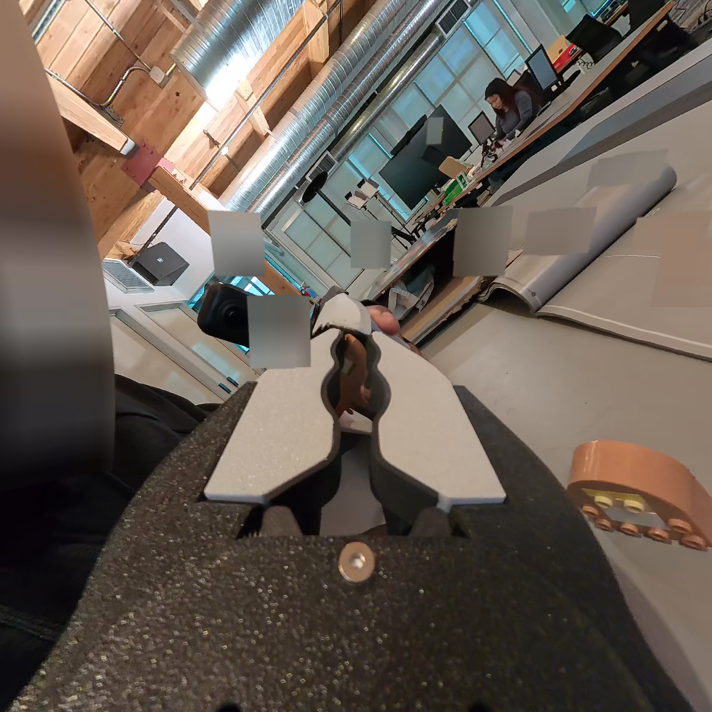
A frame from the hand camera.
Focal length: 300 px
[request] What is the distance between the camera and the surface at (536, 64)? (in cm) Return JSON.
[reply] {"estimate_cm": 250.7}
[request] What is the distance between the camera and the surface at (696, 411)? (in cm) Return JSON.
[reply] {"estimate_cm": 11.9}
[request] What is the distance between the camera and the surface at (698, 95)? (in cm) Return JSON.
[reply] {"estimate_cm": 30.3}
